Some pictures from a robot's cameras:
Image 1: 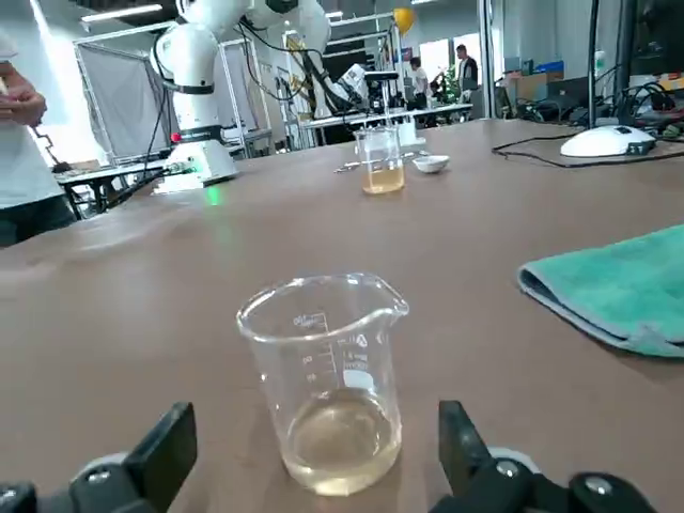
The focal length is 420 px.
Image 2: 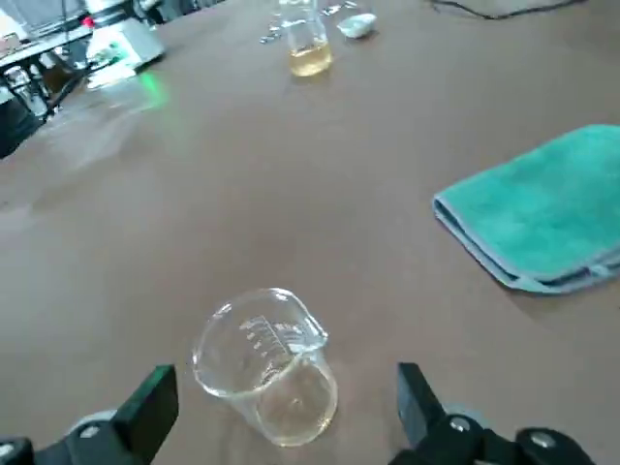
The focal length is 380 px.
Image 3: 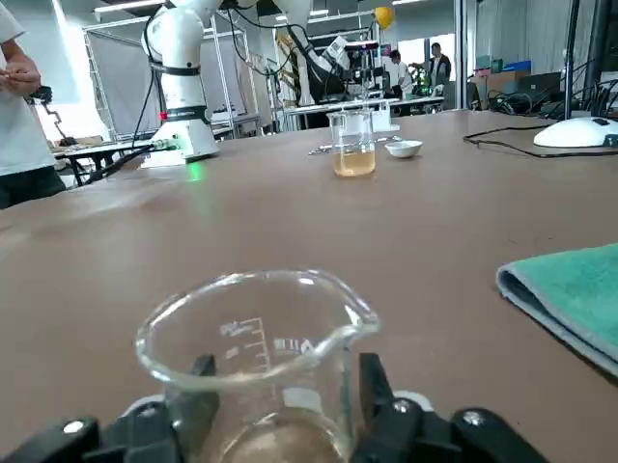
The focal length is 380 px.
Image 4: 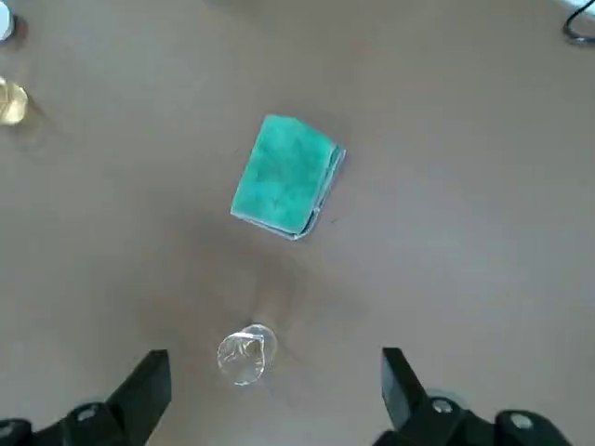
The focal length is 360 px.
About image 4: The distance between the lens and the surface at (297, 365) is 47.6 centimetres.
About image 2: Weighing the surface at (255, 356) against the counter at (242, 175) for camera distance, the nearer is the surface at (255, 356).
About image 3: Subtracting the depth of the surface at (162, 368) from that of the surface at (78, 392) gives 6.7 centimetres.
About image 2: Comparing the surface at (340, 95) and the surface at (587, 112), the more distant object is the surface at (340, 95).
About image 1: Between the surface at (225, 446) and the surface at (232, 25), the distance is 115.8 centimetres.
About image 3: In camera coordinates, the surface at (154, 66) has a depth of 102.7 centimetres.
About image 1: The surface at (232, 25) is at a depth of 108.3 centimetres.
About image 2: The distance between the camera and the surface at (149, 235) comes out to 40.3 centimetres.
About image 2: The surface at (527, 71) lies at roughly 42.9 centimetres from the camera.
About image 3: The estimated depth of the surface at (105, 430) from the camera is 10.9 centimetres.
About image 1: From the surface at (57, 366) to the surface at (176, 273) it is 17.0 centimetres.
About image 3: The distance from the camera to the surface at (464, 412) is 10.6 centimetres.
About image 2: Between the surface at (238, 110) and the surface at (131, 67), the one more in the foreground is the surface at (238, 110).
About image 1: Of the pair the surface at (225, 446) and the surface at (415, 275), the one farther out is the surface at (415, 275).
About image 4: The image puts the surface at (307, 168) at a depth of 47.3 centimetres.
